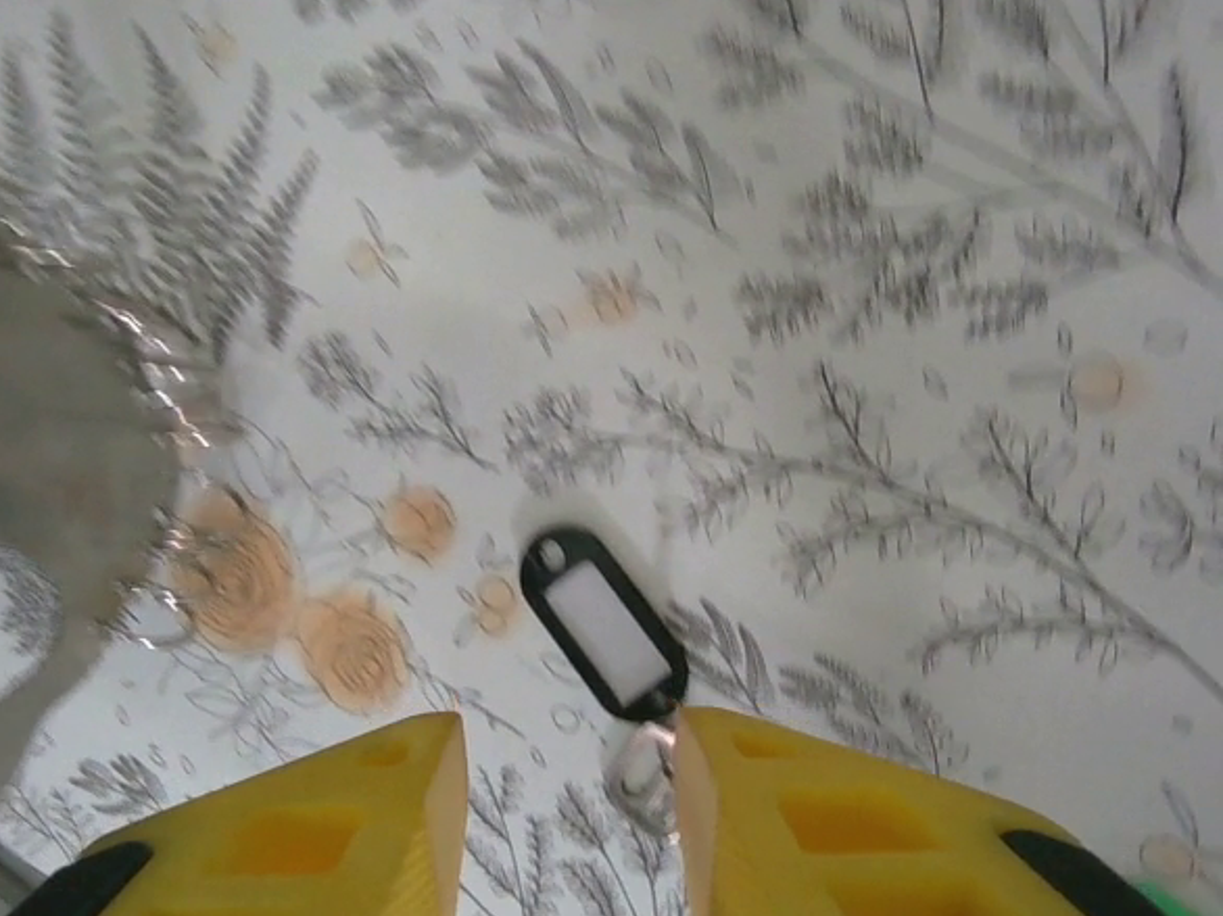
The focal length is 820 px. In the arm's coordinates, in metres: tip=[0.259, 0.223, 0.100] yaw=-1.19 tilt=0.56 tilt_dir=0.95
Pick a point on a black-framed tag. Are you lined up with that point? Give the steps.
Black-framed tag: at (631, 664)
Where the gripper would land: (694, 611)
Error right in the picture ≈ -0.013 m
Error up in the picture ≈ -0.012 m
Picture right, in the arm's axes = (cos(yaw), sin(yaw)) = (cos(-1.19), sin(-1.19)) = (0.372, -0.928)
Picture up, in the arm's axes = (-sin(yaw), cos(yaw)) = (0.928, 0.372)
Move = error right × picture right + error up × picture up = -0.013 × (0.372, -0.928) + (-0.012) × (0.928, 0.372) = (-0.016, 0.008) m
New position = tip + move = (0.259, 0.223) + (-0.016, 0.008) = (0.243, 0.231) m
Distance to move = √((-0.016)² + 0.008²) = 0.018 m
Lined up (within 0.02 m)? 0.018 < 0.02, so yes
